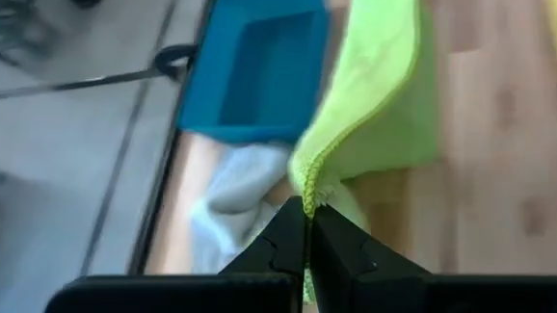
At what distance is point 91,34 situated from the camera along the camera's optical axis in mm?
2809

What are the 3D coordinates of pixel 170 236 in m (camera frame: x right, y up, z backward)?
(-0.162, -0.120, -0.467)

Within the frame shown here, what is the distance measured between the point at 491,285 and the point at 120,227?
204.8 centimetres

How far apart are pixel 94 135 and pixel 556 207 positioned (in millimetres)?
2515

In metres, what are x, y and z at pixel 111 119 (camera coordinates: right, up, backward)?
(-1.192, 0.261, -2.223)

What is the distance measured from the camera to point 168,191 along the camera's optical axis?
0.502m

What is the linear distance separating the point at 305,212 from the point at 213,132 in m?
0.363

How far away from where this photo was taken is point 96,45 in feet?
8.833

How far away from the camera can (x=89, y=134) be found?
89.49 inches

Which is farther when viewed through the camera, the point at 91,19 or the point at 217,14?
the point at 91,19

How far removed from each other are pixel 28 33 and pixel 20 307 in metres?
2.382

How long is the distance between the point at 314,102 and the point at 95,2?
334.6cm

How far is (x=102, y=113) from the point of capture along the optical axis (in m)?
2.298

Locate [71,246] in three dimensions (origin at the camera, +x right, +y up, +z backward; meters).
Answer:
(-1.288, -0.559, -1.932)

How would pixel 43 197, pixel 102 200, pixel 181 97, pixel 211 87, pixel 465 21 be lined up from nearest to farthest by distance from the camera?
pixel 465 21 < pixel 211 87 < pixel 181 97 < pixel 102 200 < pixel 43 197

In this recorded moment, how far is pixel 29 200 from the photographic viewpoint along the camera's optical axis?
2.297m

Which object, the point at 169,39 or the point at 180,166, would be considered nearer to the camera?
the point at 180,166

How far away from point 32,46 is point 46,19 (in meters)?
0.295

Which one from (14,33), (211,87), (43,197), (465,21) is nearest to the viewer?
(465,21)

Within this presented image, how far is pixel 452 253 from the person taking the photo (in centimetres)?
30.6

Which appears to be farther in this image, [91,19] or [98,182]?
[91,19]

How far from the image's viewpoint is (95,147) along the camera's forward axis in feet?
7.163

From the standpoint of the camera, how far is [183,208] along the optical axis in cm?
47.5
